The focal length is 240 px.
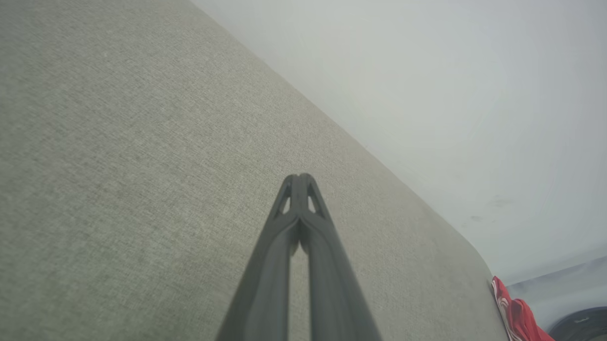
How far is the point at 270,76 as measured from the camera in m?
0.39

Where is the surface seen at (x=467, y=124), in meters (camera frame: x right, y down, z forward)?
(0.433, -0.121, 0.616)

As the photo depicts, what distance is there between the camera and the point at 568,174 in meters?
0.65

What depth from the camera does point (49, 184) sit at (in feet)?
0.45

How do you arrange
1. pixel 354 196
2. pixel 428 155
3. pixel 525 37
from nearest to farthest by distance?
pixel 354 196
pixel 525 37
pixel 428 155

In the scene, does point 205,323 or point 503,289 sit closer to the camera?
point 205,323

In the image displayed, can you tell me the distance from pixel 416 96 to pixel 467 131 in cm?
17.8

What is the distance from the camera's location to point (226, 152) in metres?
0.23

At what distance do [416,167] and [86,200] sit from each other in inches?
29.35

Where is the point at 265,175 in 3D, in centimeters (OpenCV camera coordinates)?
(-3.9, 0.5, 24.8)

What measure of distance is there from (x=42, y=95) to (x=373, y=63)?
1.868 feet

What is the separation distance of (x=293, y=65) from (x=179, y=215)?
1.678 feet

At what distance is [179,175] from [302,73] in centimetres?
48.8

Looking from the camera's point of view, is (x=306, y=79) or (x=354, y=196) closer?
(x=354, y=196)

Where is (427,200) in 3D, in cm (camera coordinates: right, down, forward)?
(41.3, 10.1, 79.3)

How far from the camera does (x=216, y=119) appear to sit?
248 mm

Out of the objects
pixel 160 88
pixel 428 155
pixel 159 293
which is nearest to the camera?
pixel 159 293

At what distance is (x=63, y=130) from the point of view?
15.5 centimetres

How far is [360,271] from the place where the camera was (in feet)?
0.86

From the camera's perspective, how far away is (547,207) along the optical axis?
2.420 ft

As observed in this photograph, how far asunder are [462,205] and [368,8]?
2.198ft

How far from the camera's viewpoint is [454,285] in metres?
0.39

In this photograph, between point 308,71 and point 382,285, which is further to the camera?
point 308,71
